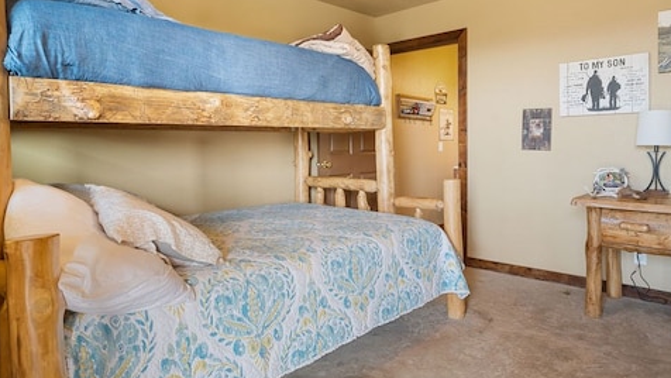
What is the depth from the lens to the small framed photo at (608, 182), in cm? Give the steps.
Opposite edges: (592, 186), (630, 186)
Physical span across the line of sight ≈ 26.1 cm
Apparent span = 630 - 592 = 38 px
Focal length ≈ 430 px
Distance from the camera = focal length × physical span / apparent span = 430 × 26.1 / 38 = 295.3 cm
